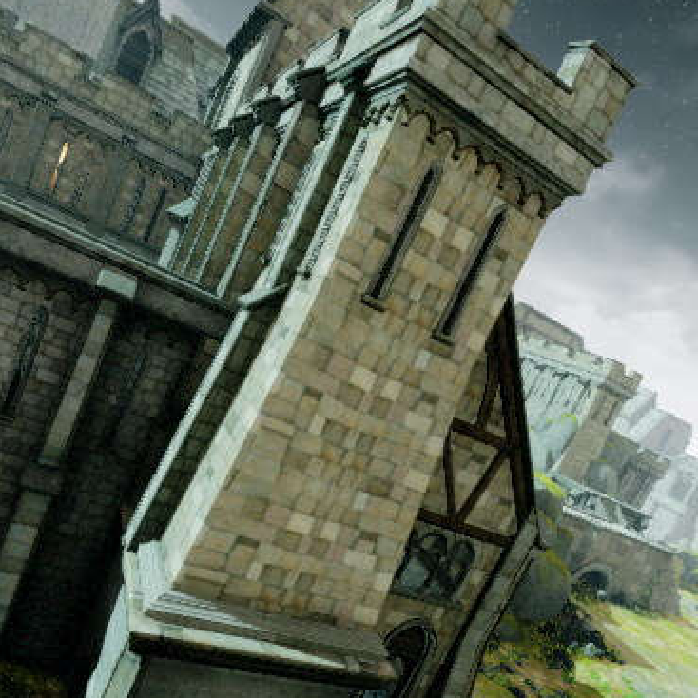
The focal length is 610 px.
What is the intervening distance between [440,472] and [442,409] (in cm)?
362

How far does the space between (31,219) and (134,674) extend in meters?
8.75

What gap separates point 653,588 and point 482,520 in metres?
38.9

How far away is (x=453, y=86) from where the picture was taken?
10370 mm

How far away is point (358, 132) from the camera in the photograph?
1175cm

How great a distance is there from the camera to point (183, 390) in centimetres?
1404

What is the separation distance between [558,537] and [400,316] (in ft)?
101

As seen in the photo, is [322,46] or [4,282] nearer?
[4,282]

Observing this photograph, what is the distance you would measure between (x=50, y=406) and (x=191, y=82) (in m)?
37.8

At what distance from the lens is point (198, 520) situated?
33.9 ft

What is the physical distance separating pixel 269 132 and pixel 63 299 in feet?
24.6

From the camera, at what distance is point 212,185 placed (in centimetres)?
2337

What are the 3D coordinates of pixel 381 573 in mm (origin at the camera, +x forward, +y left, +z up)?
(11673, -653, -4521)

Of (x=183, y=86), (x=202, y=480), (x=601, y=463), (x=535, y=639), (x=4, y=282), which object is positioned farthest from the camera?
(x=601, y=463)

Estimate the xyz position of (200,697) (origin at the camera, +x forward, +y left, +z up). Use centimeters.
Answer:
(1016, 267, -630)

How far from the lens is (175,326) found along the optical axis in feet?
45.4

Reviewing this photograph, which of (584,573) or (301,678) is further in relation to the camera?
(584,573)

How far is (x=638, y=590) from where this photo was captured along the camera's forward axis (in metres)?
45.3

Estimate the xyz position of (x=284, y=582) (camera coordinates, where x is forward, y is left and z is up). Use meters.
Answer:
(10.86, 1.20, -4.41)

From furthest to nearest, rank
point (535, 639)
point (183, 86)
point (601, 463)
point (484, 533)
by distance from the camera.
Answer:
point (601, 463) > point (183, 86) > point (535, 639) > point (484, 533)

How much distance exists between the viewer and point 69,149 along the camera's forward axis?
26285 mm

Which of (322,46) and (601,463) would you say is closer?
(322,46)

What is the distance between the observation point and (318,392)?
1067 cm
